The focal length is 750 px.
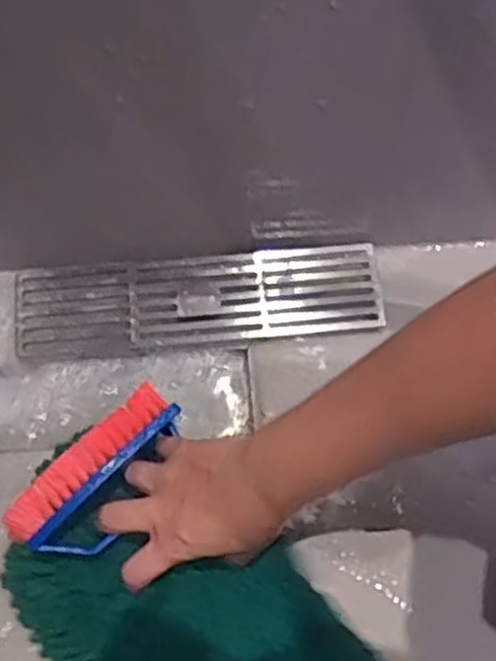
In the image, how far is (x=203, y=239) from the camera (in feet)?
2.06

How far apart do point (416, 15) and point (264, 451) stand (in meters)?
0.27

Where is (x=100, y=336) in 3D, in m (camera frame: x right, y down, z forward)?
(-0.119, 0.006, 0.606)

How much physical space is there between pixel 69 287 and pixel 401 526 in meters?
0.33

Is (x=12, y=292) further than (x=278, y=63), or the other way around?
(x=12, y=292)

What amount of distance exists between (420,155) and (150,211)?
0.20 metres

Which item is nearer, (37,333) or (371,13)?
(371,13)

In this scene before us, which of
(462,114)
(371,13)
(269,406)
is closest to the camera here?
(371,13)

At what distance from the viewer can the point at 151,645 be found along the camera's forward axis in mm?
474

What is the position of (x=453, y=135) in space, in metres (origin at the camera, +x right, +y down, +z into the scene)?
(0.142, -0.132, 0.546)

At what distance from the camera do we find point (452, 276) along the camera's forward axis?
651mm

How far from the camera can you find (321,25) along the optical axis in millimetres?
465

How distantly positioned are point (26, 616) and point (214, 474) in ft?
0.60

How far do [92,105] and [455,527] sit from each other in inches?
15.20

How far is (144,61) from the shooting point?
0.47m

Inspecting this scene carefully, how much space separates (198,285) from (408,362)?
0.29 metres

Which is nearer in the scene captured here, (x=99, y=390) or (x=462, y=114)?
(x=462, y=114)

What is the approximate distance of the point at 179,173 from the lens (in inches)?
22.12

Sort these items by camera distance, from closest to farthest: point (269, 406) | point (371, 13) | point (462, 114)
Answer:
point (371, 13) < point (462, 114) < point (269, 406)

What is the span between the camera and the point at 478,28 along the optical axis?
472 mm

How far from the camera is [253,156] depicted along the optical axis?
554 millimetres

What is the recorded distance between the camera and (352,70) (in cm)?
49.3

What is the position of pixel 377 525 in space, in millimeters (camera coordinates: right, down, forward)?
(96, 144, 539)
